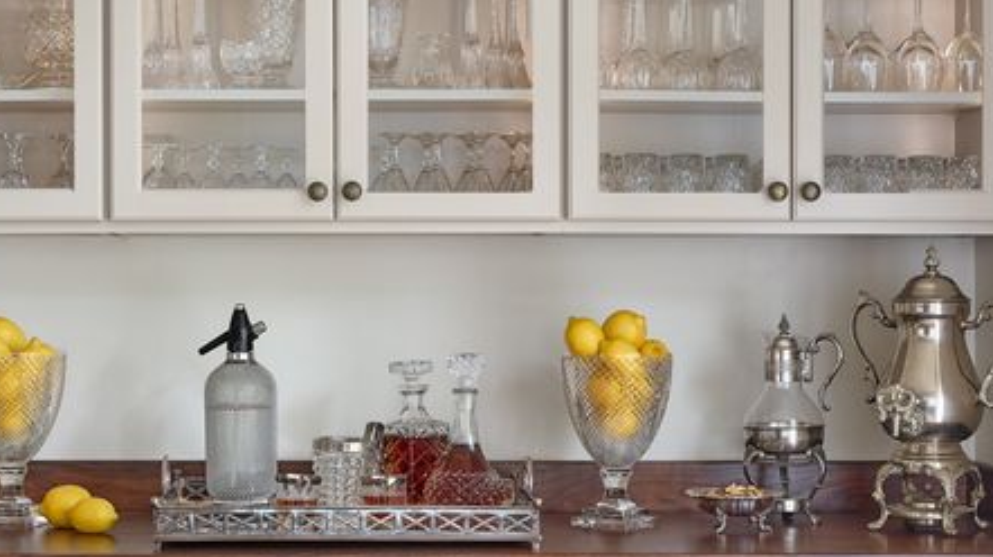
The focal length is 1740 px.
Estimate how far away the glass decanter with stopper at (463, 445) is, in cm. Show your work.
Endpoints: (472, 354), (468, 506)
Actual span ≈ 25.5 cm
Span in pixels = √((472 - 468)² + (506 - 354)²) = 152 px
Depth = focal length · actual span / span in pixels = 1740 · 25.5 / 152 = 291.9 cm
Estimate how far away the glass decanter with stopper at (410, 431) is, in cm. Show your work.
Endpoints: (425, 360), (409, 502)
Actual span ≈ 24.2 cm
Span in pixels = √((425 - 409)² + (502 - 360)²) = 143 px
Depth = focal length · actual span / span in pixels = 1740 · 24.2 / 143 = 294.5 cm
